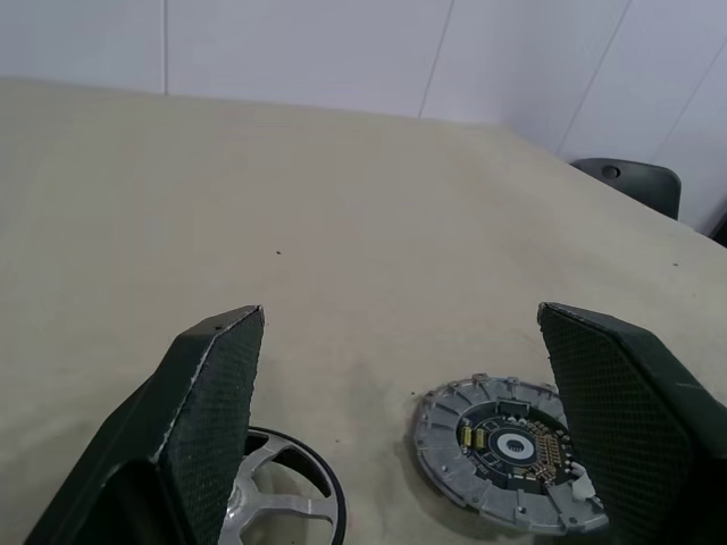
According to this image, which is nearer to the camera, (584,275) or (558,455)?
(558,455)

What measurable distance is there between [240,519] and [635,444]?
0.104 metres

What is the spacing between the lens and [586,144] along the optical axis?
894 millimetres

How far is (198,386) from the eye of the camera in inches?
2.63

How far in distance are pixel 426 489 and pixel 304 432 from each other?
54mm

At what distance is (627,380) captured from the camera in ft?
0.232

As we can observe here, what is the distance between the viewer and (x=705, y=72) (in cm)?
91.4

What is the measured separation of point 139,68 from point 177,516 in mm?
547

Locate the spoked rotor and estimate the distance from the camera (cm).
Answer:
[285, 500], 13.5 cm

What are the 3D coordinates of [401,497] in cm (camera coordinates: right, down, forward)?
(1.5, 8.4, 17.2)

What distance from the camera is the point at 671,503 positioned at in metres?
0.062

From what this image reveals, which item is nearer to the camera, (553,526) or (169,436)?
(169,436)

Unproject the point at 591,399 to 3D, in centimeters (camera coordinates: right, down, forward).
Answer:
(4.2, 2.2, 8.3)

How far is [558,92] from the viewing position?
81.6 cm

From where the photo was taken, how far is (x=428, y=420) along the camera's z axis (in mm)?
197

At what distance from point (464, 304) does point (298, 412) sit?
5.60 inches

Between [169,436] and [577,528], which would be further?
[577,528]

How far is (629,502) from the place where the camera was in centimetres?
7.1
